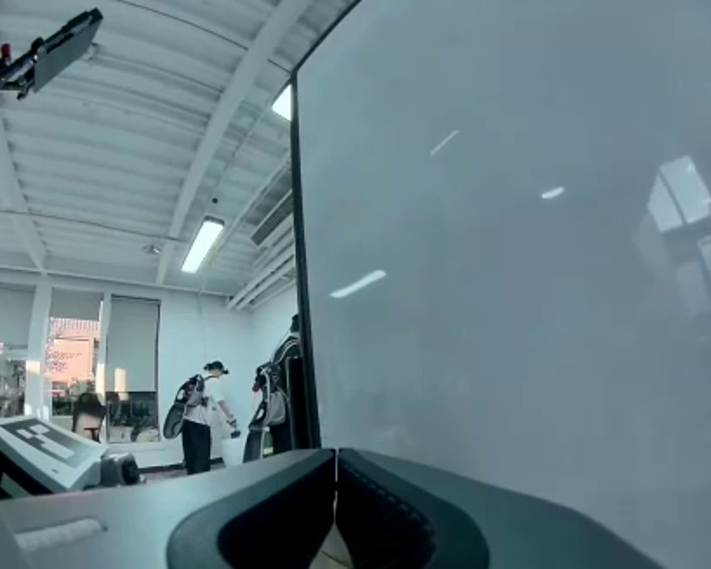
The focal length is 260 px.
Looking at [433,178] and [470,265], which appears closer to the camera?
[470,265]

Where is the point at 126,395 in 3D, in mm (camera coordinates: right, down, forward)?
(-3286, 1502, 2742)

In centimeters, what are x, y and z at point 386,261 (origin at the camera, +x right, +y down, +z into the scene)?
(2.7, -2.0, 22.6)

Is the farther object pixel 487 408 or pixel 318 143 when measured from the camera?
pixel 318 143

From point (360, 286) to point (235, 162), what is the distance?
2234mm

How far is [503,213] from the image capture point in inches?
6.38

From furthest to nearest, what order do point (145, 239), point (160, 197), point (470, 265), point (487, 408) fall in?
point (145, 239)
point (160, 197)
point (470, 265)
point (487, 408)

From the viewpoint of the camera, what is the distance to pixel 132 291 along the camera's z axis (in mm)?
3185

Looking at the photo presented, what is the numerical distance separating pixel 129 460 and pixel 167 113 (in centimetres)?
215.9

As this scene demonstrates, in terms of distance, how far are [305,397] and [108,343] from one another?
14.147 feet

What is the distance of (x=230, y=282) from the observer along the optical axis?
12.042 feet

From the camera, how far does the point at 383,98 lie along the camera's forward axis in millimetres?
262

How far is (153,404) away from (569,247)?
14.977 ft

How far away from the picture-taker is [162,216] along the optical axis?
2.339m

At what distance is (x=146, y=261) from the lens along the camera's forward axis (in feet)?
9.796

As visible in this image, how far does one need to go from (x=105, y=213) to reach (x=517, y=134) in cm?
330.2

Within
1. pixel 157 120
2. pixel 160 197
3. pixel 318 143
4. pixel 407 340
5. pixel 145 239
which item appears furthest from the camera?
pixel 145 239

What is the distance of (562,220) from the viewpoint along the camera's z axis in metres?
0.135

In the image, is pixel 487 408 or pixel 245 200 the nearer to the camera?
pixel 487 408

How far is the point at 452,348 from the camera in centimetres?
17.1

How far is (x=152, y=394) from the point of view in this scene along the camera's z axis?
9.914 feet

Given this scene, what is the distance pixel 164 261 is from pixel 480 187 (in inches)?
141.85

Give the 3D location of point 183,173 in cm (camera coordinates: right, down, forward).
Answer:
(-144.6, -99.9, 194.2)
